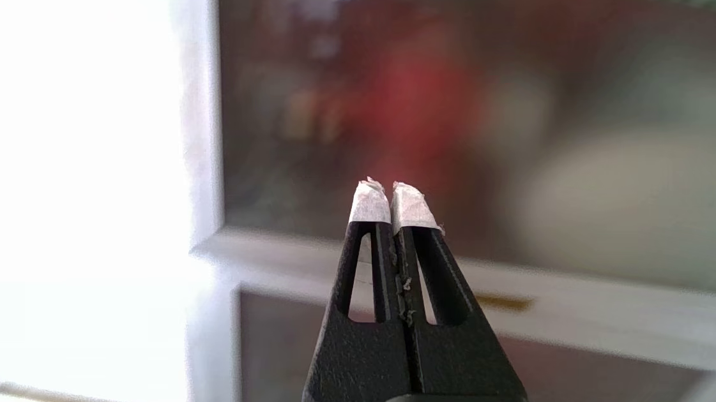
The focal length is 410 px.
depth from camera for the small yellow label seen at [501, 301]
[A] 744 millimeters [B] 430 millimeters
[B] 430 millimeters
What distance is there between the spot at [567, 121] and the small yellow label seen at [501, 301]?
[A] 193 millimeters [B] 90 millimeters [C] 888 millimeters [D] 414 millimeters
[A] 193 millimeters
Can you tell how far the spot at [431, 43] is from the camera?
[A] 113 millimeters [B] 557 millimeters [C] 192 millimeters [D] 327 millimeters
[D] 327 millimeters
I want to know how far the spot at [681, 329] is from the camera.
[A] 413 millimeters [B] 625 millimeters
[A] 413 millimeters
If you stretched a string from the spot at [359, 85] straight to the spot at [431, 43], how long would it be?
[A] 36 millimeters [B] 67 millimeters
[B] 67 millimeters
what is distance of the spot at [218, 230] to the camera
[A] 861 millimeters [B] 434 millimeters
[B] 434 millimeters
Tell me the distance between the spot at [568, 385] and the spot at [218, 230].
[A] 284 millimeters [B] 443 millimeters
[B] 443 millimeters
